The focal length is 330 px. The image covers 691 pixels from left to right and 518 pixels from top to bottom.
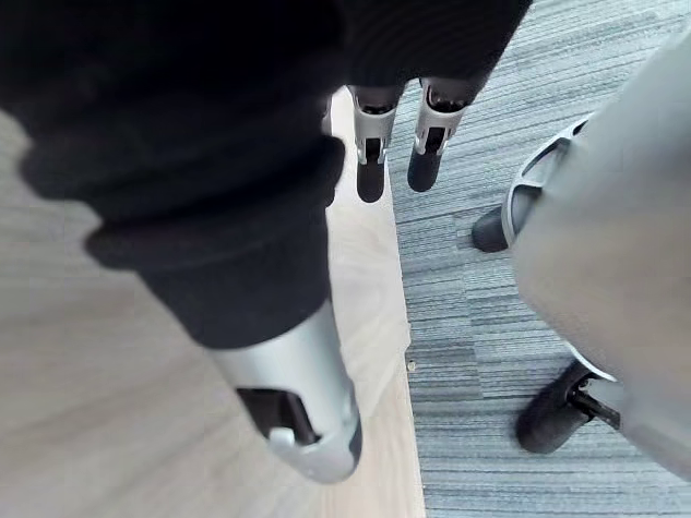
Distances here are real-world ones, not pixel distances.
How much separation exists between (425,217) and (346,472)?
0.555 m

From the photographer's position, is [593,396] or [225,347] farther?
[593,396]

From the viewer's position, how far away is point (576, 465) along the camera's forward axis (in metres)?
0.499

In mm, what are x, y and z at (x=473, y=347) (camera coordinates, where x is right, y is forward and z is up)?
(211, 552, -148)

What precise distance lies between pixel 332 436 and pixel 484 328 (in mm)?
548

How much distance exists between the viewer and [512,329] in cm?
53.8

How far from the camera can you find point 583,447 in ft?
1.638

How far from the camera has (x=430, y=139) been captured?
0.156 metres

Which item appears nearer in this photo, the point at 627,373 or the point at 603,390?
the point at 627,373

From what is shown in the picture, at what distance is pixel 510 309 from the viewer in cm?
54.1

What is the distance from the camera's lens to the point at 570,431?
1.569 feet

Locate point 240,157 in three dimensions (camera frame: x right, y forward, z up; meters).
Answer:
(-0.012, 0.039, 0.012)

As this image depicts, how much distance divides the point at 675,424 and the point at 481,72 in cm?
29.6

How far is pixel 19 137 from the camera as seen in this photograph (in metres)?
0.138

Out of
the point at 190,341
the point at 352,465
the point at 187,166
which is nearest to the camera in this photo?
the point at 187,166

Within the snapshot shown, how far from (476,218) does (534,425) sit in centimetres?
33.5

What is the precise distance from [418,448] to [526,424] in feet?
0.580

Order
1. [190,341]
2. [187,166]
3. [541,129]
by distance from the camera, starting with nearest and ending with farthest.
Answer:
[187,166] → [190,341] → [541,129]

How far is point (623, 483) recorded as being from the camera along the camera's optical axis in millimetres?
481

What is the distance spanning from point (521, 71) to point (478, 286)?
1.187 feet

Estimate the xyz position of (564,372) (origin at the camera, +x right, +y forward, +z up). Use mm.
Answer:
(338, 514, -176)

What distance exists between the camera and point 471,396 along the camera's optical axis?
0.546 meters

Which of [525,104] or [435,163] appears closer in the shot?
[435,163]
